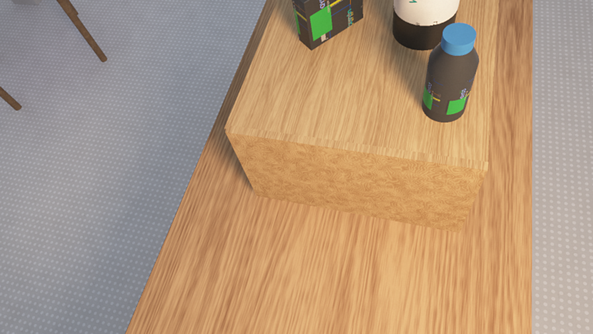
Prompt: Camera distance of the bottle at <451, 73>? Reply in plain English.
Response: It's about 42.4 cm away.

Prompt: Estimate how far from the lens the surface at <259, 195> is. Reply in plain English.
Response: Depth: 66.6 cm.

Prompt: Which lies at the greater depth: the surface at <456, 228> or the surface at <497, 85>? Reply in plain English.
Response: The surface at <497, 85> is farther.

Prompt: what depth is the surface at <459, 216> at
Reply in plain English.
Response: Roughly 55.2 cm from the viewpoint.

